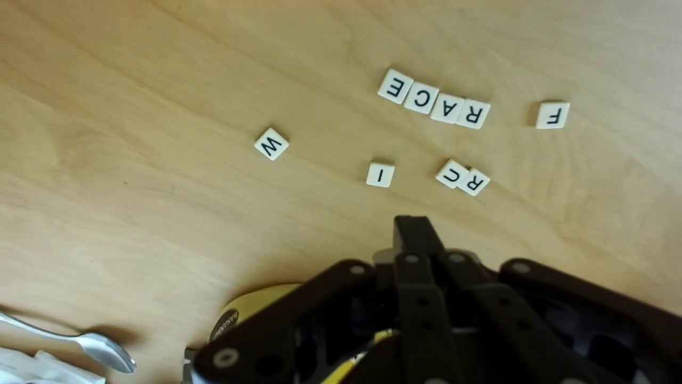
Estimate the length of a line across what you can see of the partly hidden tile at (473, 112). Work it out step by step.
Actual span ≈ 1.9 cm
Endpoints: (469, 127), (478, 100)
Span in the image = √((478 - 469)² + (127 - 100)²) = 28 px
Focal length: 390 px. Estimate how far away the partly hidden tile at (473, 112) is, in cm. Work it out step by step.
Distance from the camera = focal length · actual span / span in the image = 390 · 1.9 / 28 = 26.5 cm
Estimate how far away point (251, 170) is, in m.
0.302
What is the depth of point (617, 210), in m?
0.322
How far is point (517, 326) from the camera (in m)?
0.089
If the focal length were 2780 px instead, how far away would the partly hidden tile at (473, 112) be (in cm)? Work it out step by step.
Distance from the camera = focal length · actual span / span in the image = 2780 · 1.9 / 28 = 188.6 cm
